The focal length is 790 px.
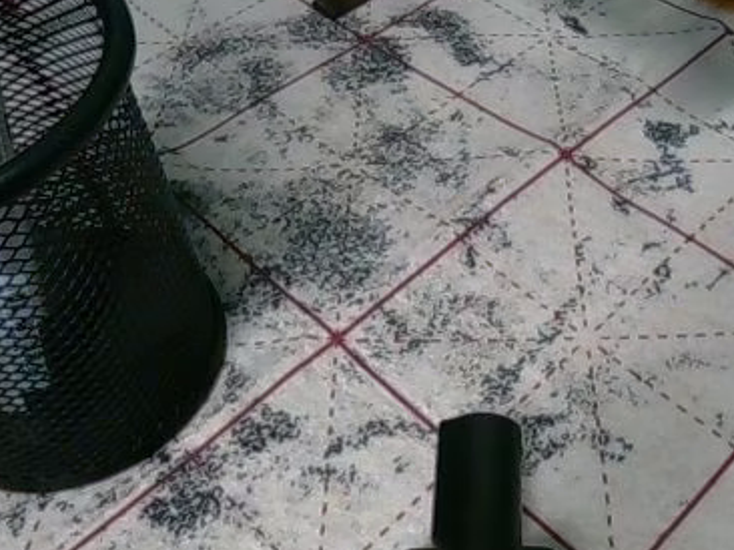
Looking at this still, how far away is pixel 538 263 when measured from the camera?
0.233 meters

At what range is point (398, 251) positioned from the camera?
0.240 metres

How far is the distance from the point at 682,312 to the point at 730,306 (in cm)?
1.5

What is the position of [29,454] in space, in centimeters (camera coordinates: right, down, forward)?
(-7.8, 4.2, 18.9)

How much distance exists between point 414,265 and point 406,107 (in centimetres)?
7.2

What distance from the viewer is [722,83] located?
278 mm

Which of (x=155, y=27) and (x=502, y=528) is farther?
(x=155, y=27)

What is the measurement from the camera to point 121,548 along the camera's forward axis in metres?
0.190

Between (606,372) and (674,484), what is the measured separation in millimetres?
35

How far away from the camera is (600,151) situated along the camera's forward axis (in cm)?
26.1

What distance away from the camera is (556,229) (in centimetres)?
24.1

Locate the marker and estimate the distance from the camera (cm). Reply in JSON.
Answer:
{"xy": [482, 484], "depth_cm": 16.2}

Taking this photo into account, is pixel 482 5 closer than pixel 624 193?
No

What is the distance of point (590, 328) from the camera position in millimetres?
217

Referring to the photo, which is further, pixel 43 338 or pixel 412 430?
pixel 412 430

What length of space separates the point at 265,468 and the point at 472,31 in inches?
7.47

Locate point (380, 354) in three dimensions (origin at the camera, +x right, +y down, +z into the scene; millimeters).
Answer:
(4, 22, 218)

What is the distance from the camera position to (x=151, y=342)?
18.9 centimetres
